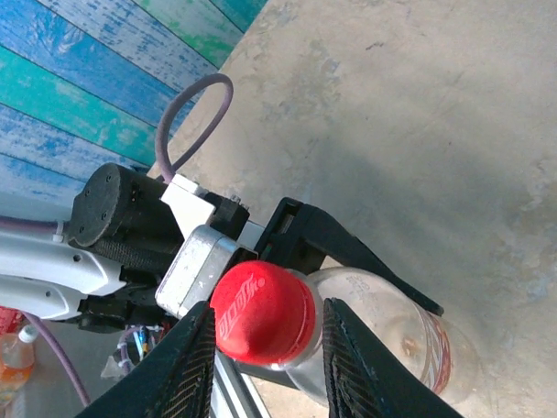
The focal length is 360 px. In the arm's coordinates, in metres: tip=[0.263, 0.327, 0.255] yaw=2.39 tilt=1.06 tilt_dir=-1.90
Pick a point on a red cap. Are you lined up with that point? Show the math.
Red cap: pixel (262, 303)
Spot straight below the gripper: (297, 322)
Gap right in the picture ≈ -0.008 m
Gap up in the picture ≈ 0.005 m
Picture right, in the arm's axes = (cos(yaw), sin(yaw)) = (cos(2.39), sin(2.39)) = (-0.731, 0.683)
Picture up, in the arm's axes = (-sin(yaw), cos(yaw)) = (-0.683, -0.731)
Move = gap right × picture right + gap up × picture up = -0.008 × (-0.731, 0.683) + 0.005 × (-0.683, -0.731) = (0.002, -0.009) m
Target = tip + move = (0.263, 0.327) + (0.002, -0.009) = (0.265, 0.318) m
Distance to move = √(0.002² + (-0.009)²) = 0.009 m
Lined up (within 0.02 m)? 0.009 < 0.02, so yes
